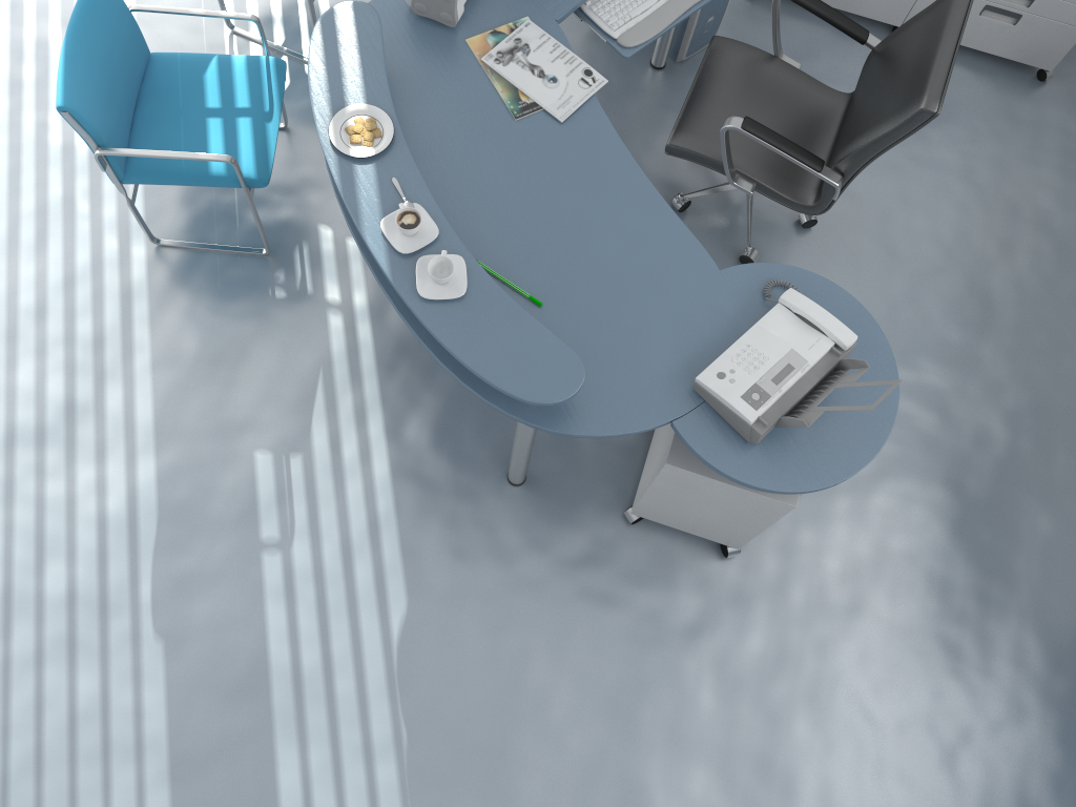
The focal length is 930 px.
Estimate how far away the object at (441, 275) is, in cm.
218.9
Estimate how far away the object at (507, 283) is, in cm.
235.7
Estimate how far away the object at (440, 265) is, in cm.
216.9
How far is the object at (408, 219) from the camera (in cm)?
220.8
